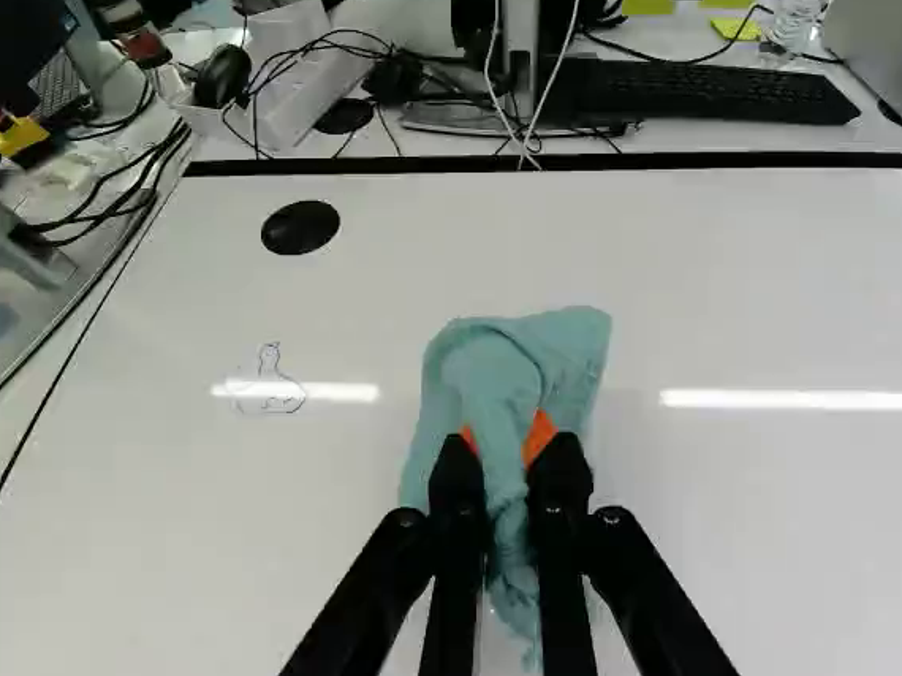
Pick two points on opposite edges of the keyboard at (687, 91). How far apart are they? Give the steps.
Actual size ≈ 40.9 cm
Endpoints: (551, 91), (837, 91)
Size in the image = 837 − 551 = 286 px
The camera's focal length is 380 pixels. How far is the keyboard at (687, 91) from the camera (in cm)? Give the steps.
Distance from the camera = focal length × actual size ÷ size in the image = 380 × 40.9 ÷ 286 = 54.3 cm
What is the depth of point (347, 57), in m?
0.54
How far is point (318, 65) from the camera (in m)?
0.51
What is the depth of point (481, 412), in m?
0.14
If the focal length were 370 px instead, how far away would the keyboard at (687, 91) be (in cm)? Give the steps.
Distance from the camera = focal length × actual size ÷ size in the image = 370 × 40.9 ÷ 286 = 52.9 cm
